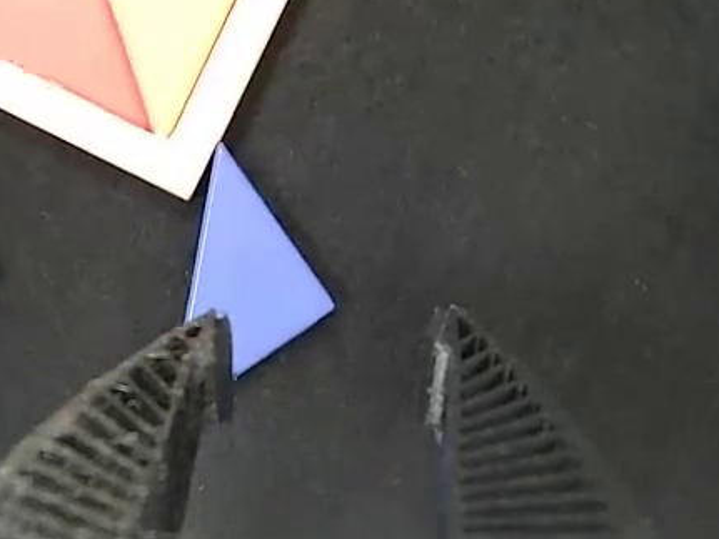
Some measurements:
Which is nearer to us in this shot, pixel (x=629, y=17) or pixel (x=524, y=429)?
Pixel (x=524, y=429)

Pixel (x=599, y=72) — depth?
0.20 meters

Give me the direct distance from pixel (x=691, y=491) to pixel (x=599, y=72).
0.11 meters

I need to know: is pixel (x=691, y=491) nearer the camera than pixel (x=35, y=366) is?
No

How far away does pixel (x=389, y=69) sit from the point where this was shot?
0.19 meters

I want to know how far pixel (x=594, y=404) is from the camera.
0.20 meters

